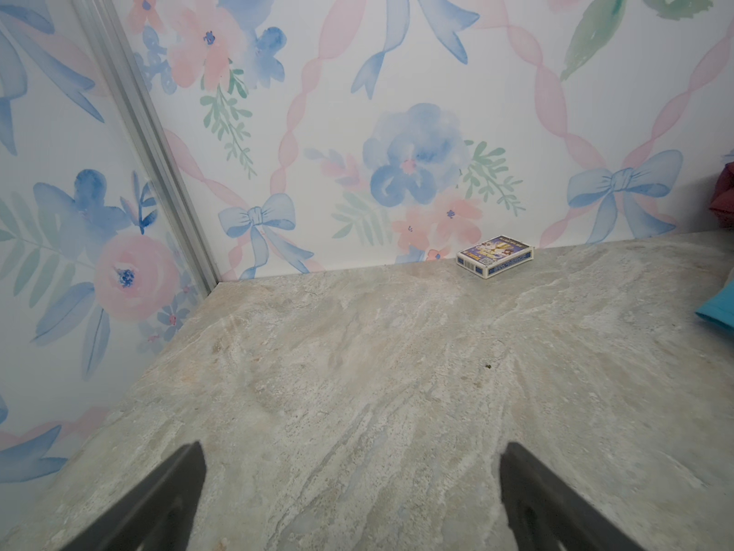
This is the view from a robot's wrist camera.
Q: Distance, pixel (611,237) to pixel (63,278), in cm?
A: Roughly 76 cm in a straight line.
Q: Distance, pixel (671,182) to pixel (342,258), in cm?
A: Roughly 50 cm in a straight line.
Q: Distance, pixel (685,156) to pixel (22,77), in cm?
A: Roughly 83 cm in a straight line.
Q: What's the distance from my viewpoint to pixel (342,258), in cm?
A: Roughly 56 cm from the viewpoint.
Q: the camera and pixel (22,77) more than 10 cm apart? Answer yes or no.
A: yes
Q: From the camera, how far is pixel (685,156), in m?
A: Roughly 0.45 m from the viewpoint.
